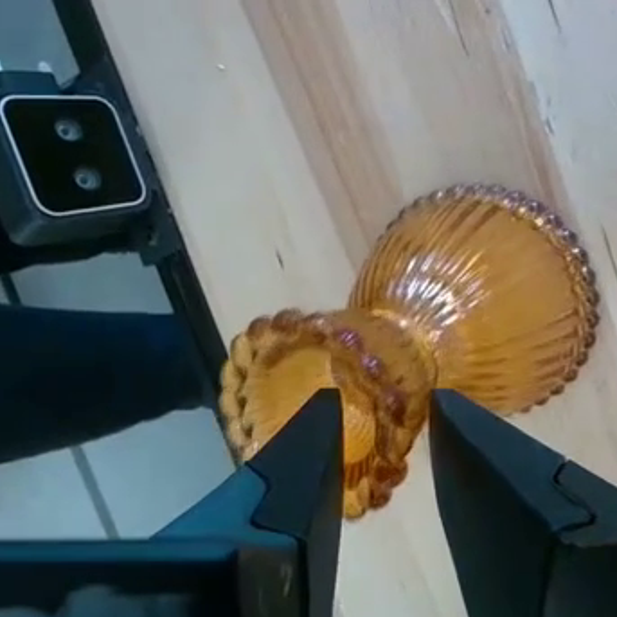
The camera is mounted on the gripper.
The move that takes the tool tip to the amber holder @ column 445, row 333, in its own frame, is 13 mm right, 6 mm up and 30 mm forward.
